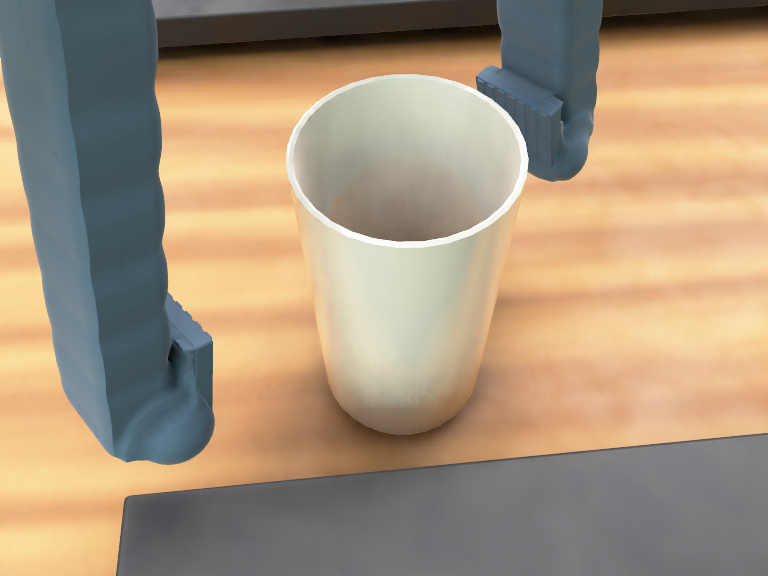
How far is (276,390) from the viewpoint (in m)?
0.307

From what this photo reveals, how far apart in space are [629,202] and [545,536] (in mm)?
197

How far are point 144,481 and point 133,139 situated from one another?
0.595 feet

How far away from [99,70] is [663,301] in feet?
0.900

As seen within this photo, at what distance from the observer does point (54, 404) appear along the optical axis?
0.305 meters

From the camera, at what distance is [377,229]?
283 millimetres

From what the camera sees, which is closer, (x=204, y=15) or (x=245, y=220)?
(x=245, y=220)

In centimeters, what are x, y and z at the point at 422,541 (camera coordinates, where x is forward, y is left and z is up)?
(23.2, -1.3, -8.3)

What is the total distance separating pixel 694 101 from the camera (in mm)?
409

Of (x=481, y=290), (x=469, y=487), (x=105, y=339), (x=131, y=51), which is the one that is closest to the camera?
(x=131, y=51)

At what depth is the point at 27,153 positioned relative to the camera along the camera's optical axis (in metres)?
0.159

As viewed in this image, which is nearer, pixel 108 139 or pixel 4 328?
pixel 108 139

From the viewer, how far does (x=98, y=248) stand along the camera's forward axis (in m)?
0.156

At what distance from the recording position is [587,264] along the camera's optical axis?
344 mm

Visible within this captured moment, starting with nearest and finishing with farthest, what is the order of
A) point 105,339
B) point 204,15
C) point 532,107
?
1. point 105,339
2. point 532,107
3. point 204,15

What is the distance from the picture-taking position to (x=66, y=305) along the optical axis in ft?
0.587

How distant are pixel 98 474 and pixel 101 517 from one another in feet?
0.059

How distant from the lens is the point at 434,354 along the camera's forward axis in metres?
0.238

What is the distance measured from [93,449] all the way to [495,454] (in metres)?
0.165

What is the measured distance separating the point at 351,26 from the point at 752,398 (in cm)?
29.4

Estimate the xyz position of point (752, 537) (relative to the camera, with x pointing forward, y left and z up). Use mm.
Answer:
(232, -120, -81)

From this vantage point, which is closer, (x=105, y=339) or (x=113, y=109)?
(x=113, y=109)

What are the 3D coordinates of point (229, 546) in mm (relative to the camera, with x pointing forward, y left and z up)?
(232, 50, -84)
